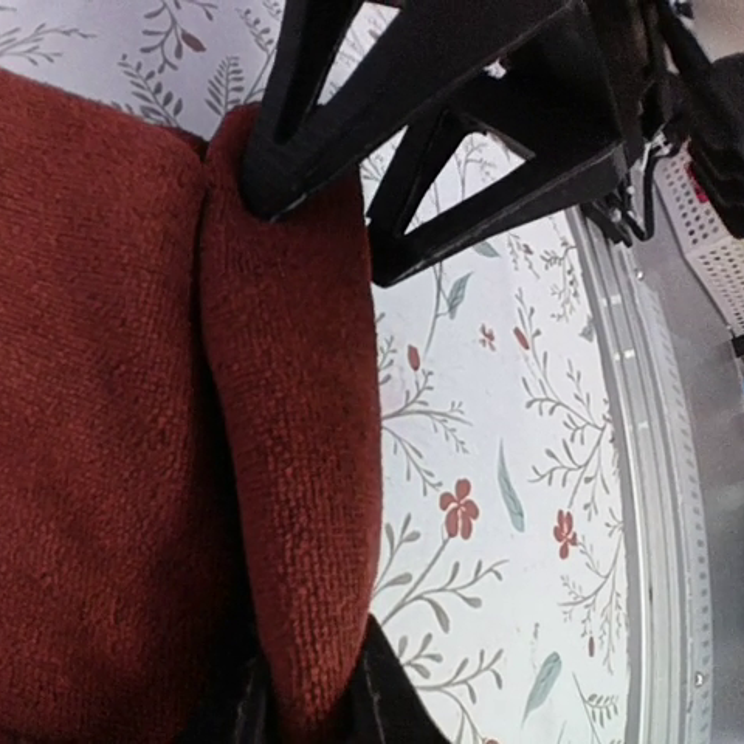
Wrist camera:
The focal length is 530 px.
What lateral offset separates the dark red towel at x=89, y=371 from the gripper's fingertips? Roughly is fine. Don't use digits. Four centimetres to the left.
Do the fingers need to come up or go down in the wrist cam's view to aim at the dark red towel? Up.
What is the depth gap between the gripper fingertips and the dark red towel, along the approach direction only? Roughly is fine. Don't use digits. Two centimetres.
